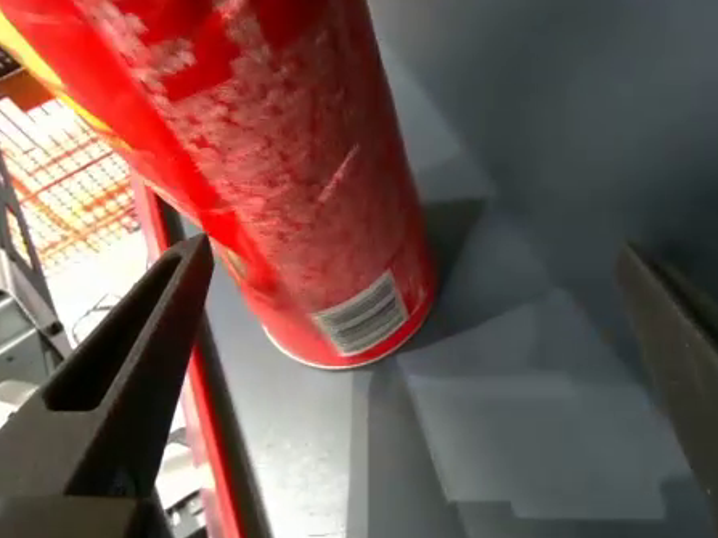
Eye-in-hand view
the spot at <482, 45> depth (from camera) (meters) = 0.252
estimated depth of the spot at <389, 490> (meters) = 0.163
farther target (the spot at <484, 177>, the spot at <23, 442>) = spot at <484, 177>
